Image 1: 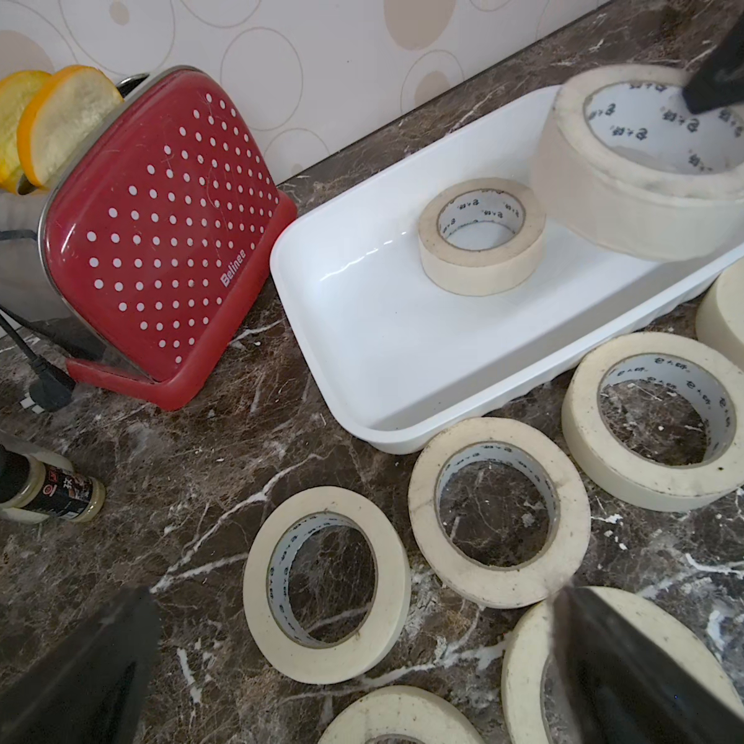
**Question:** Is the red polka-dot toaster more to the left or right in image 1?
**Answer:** left

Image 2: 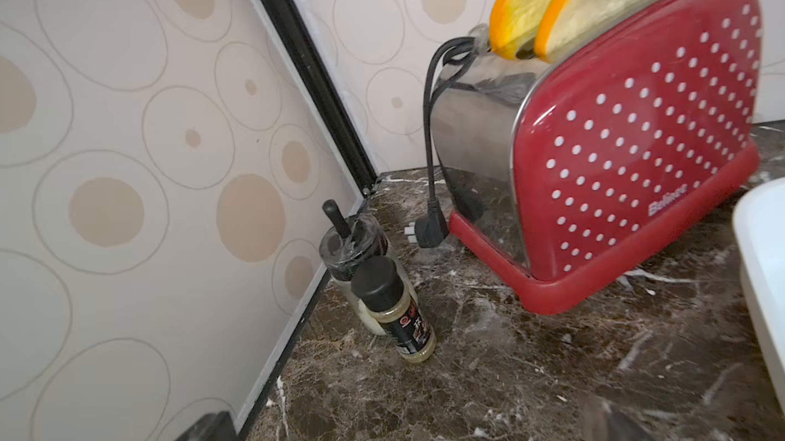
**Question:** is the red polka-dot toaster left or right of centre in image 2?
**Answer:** right

